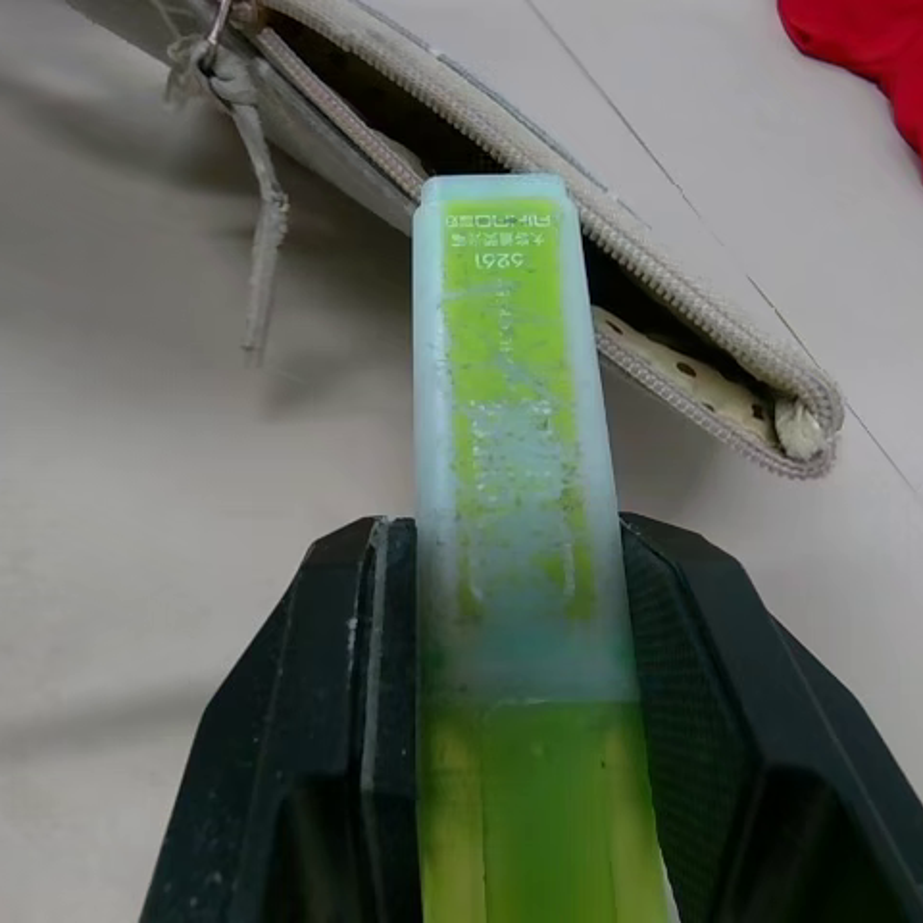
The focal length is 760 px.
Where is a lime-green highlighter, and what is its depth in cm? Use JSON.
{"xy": [537, 816], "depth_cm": 7.7}
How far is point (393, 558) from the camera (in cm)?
8.6
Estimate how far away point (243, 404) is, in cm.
18.9
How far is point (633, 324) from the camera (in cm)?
13.2
